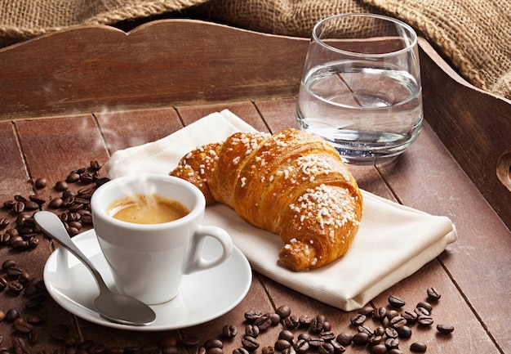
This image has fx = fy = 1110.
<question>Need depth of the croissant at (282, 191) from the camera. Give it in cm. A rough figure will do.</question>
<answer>70cm</answer>
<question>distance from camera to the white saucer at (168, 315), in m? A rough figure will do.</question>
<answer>0.63m</answer>
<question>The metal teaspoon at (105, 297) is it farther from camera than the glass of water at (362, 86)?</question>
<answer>no</answer>
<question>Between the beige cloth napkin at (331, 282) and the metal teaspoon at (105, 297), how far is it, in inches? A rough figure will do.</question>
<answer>5in</answer>
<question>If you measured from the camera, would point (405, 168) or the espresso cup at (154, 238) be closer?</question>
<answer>the espresso cup at (154, 238)</answer>
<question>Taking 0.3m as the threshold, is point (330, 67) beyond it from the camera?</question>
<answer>yes</answer>
